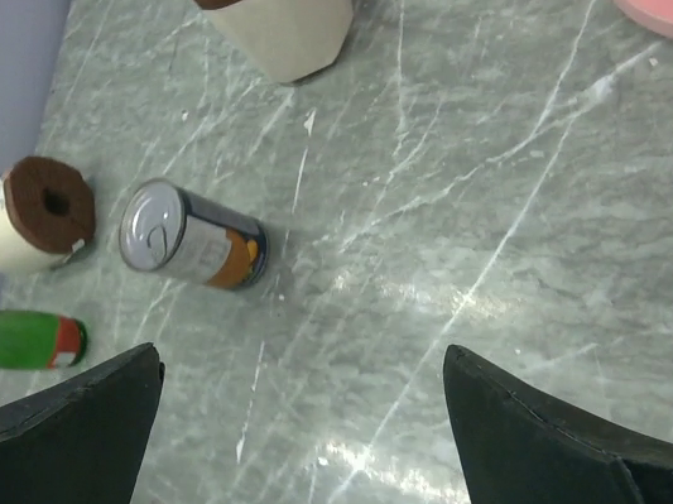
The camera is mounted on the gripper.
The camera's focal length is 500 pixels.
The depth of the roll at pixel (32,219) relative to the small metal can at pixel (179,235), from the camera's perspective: farther.
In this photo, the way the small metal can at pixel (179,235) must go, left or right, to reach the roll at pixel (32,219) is left.
